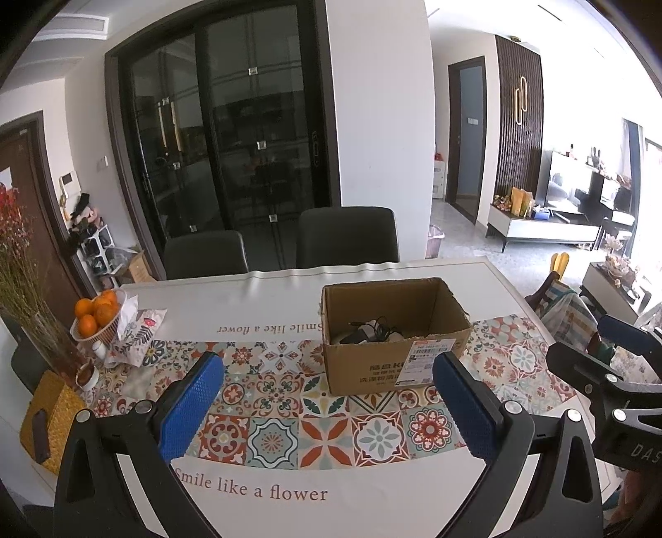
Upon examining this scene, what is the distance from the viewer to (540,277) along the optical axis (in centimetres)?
180.7

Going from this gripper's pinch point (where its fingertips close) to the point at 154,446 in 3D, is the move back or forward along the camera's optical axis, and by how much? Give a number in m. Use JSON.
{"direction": "back", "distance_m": 0.081}

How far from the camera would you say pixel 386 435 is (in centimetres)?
37.0

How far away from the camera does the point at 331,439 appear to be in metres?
0.374

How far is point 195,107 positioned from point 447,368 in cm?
184.5

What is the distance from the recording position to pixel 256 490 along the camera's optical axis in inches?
11.62

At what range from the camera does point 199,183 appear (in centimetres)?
153.1

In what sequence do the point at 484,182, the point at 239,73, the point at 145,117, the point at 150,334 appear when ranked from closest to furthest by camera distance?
the point at 150,334 → the point at 239,73 → the point at 145,117 → the point at 484,182

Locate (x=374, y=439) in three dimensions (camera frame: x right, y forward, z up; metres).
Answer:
(0.078, 0.367, -0.268)

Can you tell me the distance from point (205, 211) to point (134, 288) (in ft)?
3.359

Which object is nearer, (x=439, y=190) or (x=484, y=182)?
(x=484, y=182)

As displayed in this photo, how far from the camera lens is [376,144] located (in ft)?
4.318

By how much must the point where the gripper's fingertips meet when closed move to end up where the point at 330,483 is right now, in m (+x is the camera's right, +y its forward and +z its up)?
(0.003, 0.177, -0.283)

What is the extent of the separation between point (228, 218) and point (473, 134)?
3491 millimetres

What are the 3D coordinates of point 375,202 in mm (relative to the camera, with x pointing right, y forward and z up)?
(294, 1536, 498)

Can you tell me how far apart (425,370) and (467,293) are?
0.359 m

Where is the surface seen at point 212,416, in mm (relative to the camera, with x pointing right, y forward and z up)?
(-227, 409, -265)

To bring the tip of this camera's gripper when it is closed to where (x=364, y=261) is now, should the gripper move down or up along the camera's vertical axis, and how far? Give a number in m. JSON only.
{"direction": "up", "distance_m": 0.109}

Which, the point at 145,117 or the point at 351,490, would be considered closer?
the point at 351,490

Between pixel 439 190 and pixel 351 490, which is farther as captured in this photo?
pixel 439 190

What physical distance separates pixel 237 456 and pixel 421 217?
1.657 metres

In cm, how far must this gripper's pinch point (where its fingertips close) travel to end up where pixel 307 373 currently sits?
39.5

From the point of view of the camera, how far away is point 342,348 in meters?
0.353

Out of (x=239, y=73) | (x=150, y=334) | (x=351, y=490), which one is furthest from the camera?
(x=239, y=73)

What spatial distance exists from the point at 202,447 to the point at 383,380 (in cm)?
35.7

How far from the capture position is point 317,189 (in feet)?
5.115

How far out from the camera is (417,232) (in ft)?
5.476
